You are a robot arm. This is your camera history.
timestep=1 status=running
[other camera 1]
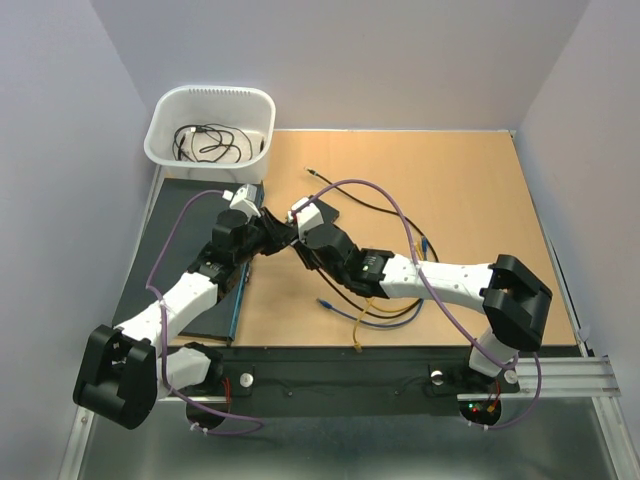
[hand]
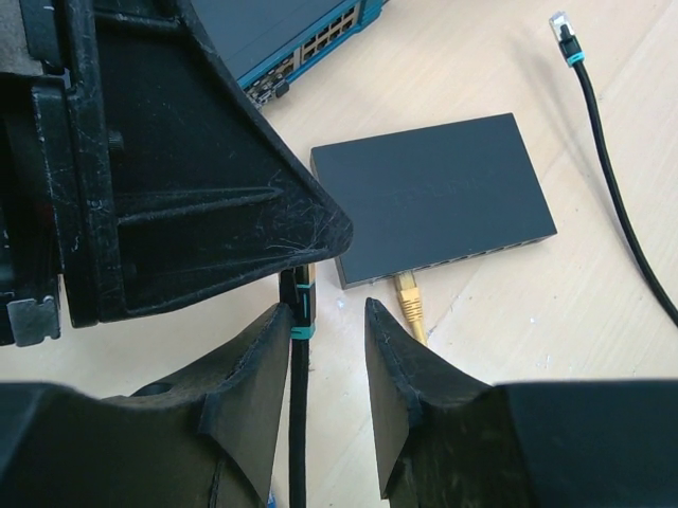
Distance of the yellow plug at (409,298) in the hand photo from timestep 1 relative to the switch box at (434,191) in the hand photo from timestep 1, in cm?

roughly 7.8 cm

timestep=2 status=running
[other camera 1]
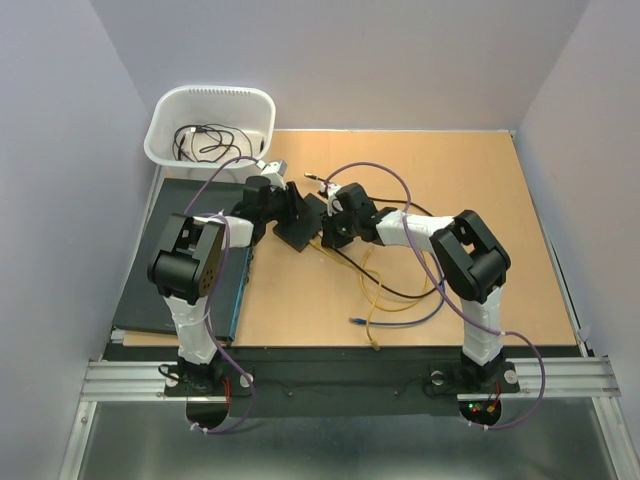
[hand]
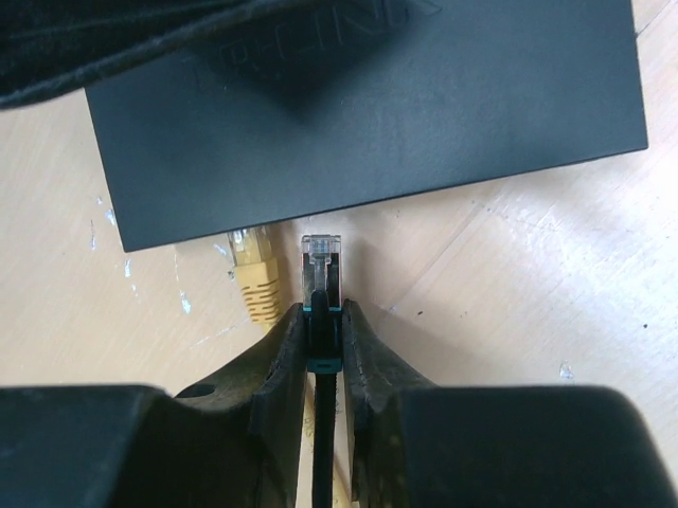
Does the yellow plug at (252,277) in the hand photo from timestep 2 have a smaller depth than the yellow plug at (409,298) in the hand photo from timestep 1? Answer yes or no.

yes

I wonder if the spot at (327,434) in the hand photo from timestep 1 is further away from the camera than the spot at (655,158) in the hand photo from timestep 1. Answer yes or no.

no

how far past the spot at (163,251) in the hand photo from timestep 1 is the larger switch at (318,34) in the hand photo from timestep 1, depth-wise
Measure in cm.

roughly 20.6 cm

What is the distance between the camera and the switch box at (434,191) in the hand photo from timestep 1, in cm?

roughly 29.3 cm

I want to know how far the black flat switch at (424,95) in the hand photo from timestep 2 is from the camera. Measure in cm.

roughly 10.5 cm

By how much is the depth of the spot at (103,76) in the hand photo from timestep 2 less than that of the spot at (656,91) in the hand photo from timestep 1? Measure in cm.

29.6 cm

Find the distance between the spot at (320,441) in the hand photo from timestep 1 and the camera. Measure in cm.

roughly 26.7 cm

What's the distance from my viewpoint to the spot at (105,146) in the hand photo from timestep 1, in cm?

roughly 7.6 cm

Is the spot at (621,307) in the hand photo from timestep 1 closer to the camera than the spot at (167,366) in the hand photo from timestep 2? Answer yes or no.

no

